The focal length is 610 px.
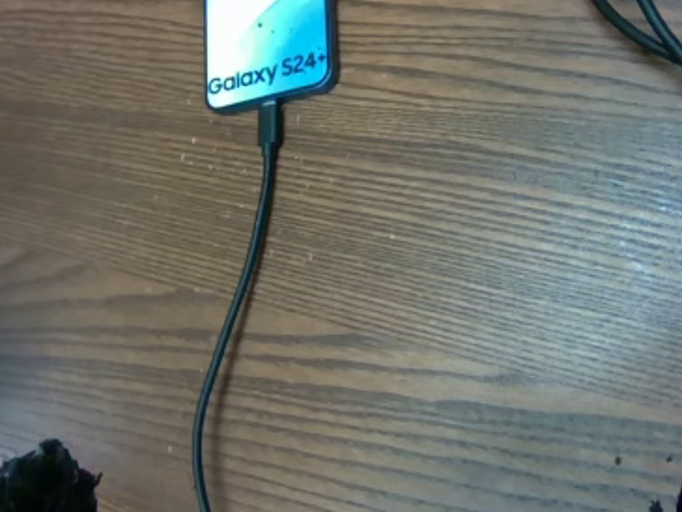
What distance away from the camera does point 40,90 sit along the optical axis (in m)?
0.395

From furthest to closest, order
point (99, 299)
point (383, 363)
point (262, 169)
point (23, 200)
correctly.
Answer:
1. point (23, 200)
2. point (99, 299)
3. point (262, 169)
4. point (383, 363)

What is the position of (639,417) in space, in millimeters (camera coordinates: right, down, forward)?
(113, 61, 220)

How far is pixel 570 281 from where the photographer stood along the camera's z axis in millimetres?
237

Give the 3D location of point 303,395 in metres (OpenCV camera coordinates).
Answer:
(-0.017, 0.065, 0.287)

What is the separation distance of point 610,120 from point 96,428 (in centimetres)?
30.5

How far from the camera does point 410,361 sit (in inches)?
10.42

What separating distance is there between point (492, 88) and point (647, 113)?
0.212ft

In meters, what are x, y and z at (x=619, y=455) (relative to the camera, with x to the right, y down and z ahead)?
(0.106, 0.076, 0.222)

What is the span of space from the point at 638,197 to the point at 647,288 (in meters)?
0.036

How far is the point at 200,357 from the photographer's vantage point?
0.317 meters

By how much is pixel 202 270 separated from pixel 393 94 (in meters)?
0.133

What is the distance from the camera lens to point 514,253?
24.8cm

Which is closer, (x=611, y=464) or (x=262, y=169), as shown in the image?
(x=611, y=464)

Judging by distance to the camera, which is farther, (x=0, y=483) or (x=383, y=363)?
(x=383, y=363)

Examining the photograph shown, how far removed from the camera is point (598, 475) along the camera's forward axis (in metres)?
0.224

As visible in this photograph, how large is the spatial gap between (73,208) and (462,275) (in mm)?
240

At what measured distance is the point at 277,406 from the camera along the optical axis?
0.293m

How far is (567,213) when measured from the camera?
0.240 m

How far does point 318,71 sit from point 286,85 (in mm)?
18

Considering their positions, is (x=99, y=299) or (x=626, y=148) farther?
(x=99, y=299)

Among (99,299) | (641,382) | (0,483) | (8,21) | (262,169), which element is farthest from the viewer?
(8,21)

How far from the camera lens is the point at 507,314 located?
9.72 inches
